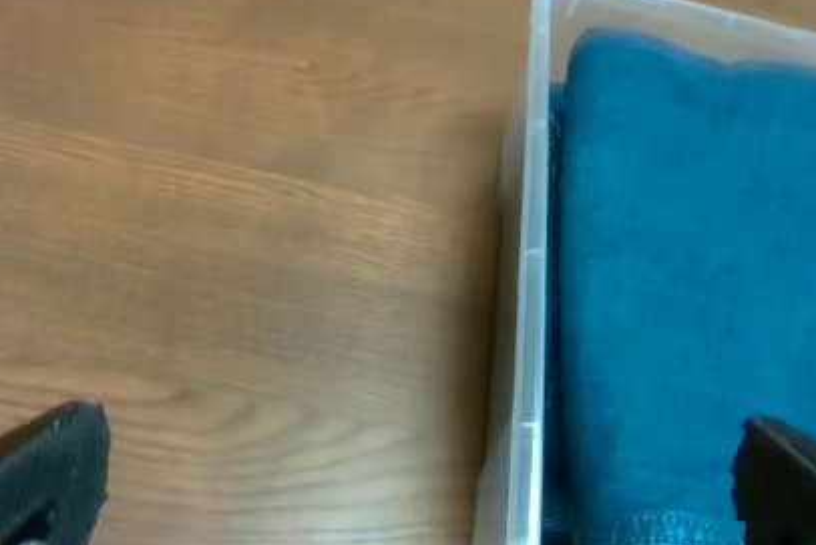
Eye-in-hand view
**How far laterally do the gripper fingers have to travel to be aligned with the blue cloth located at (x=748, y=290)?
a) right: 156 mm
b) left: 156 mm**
a

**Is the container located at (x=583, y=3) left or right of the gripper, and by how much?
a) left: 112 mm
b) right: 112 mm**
b

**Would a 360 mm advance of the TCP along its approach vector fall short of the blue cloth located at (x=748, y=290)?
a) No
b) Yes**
a

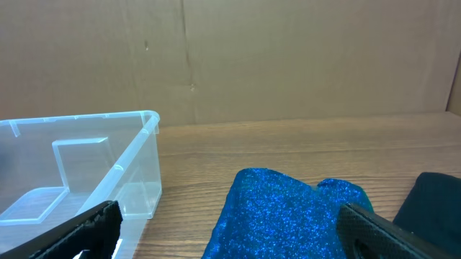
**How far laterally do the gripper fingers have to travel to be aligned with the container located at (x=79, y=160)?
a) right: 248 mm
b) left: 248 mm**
b

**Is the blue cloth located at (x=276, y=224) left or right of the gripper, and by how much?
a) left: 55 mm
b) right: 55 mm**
b

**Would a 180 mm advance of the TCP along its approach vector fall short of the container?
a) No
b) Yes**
b

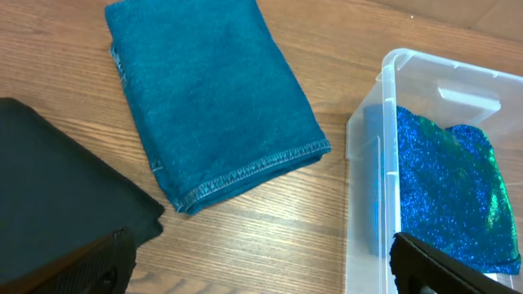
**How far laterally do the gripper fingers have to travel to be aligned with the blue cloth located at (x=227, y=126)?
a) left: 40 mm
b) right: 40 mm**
a

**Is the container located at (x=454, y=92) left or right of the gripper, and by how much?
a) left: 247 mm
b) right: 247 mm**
b

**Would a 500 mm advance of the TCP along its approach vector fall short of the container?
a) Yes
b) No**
b

